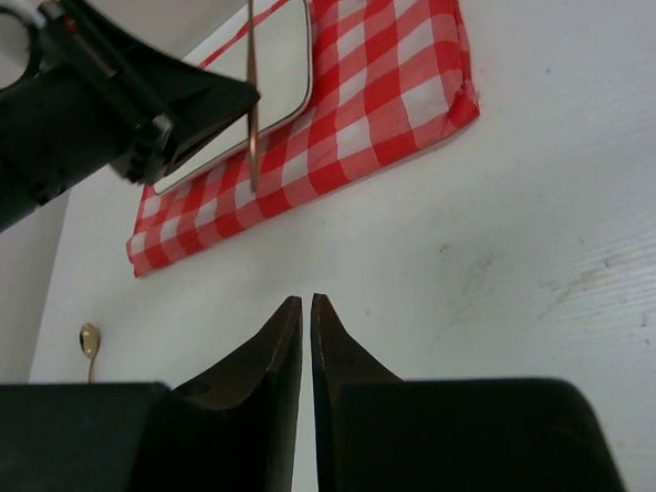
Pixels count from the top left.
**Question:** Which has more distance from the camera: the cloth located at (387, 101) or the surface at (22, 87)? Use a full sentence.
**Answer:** In this photo, of the surface at (22, 87) and the cloth located at (387, 101), the more distant one is the cloth located at (387, 101).

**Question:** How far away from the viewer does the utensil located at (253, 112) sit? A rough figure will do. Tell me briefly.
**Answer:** The depth of the utensil located at (253, 112) is 31 cm.

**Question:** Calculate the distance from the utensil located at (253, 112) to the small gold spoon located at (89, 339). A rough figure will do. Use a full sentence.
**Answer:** The estimated distance from the small gold spoon located at (89, 339) to the utensil located at (253, 112) is 43 cm.

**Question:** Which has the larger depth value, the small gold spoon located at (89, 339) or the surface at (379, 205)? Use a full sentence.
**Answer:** Between the small gold spoon located at (89, 339) and the surface at (379, 205), the one lying at greater depth is the small gold spoon located at (89, 339).

